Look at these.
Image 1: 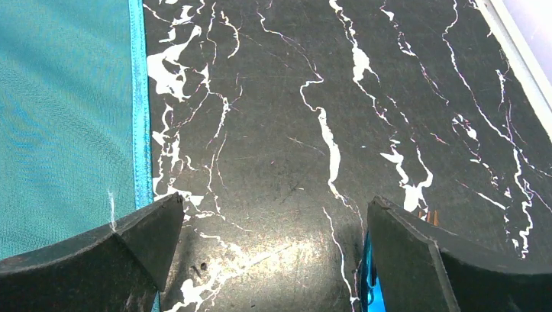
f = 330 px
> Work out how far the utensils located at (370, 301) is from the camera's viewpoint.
Roughly 0.159 metres
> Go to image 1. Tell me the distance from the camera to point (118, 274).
Roughly 0.094 metres
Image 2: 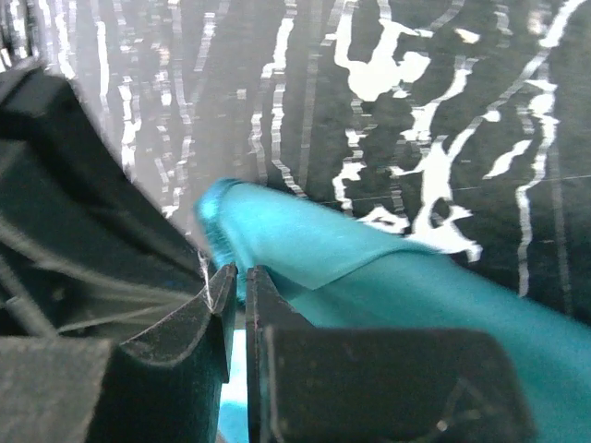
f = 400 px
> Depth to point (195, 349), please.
Roughly 0.069 metres
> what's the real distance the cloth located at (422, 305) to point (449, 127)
Roughly 0.048 metres
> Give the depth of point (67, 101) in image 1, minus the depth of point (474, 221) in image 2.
0.083 metres
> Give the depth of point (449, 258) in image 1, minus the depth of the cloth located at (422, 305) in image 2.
-0.030 metres
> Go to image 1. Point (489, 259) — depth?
Roughly 0.072 metres
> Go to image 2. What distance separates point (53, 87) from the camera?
Roughly 0.117 metres
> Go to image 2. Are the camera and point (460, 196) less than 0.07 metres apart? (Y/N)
N
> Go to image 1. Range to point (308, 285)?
Roughly 0.163 metres
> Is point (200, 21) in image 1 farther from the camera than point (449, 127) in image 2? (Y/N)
Y
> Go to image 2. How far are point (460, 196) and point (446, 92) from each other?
Roughly 0.028 metres
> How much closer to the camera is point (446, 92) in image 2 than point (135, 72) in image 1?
0.096 metres
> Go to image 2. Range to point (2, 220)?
Roughly 0.096 metres
